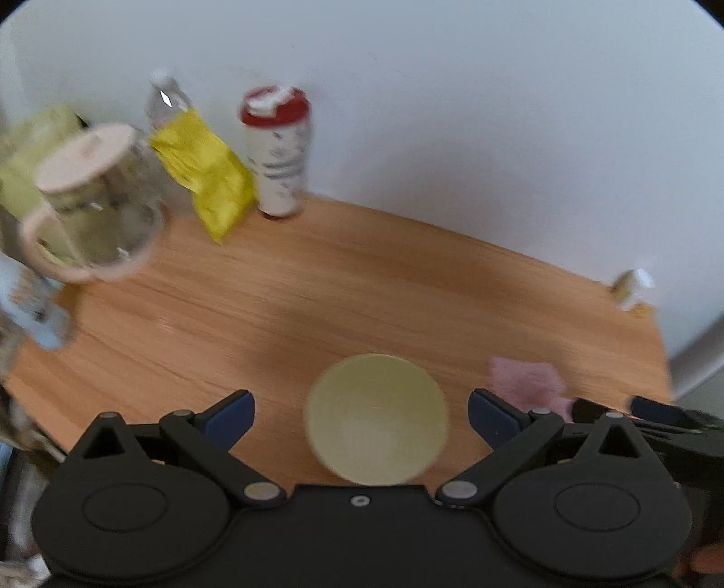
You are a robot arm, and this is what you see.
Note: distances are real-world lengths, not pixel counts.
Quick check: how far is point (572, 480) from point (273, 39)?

About 0.472m.

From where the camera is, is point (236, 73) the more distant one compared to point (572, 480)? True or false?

True.

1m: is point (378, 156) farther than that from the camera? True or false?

False.

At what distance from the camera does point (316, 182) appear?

About 0.486m.

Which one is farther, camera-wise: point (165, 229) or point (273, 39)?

Point (165, 229).

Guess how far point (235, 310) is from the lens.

About 0.384m.

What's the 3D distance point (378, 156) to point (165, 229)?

About 0.330m.

